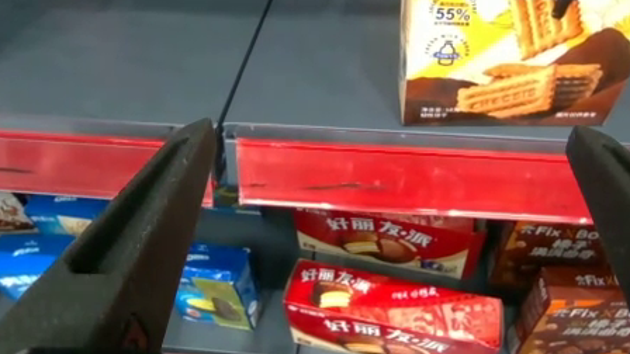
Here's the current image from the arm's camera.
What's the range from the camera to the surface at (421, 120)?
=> 24.7 centimeters
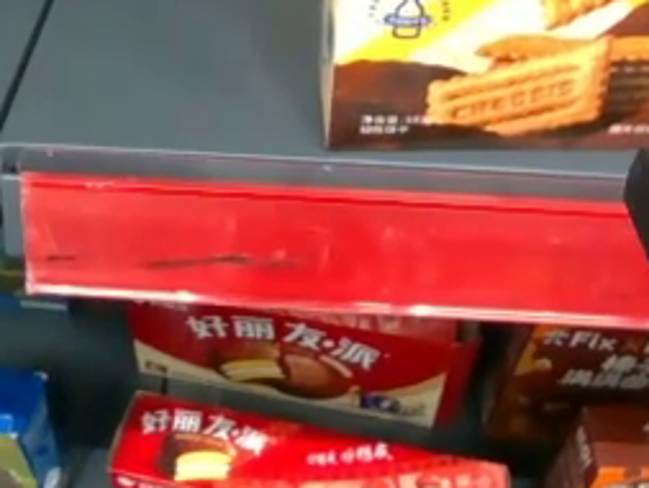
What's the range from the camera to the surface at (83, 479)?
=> 61.2 centimeters
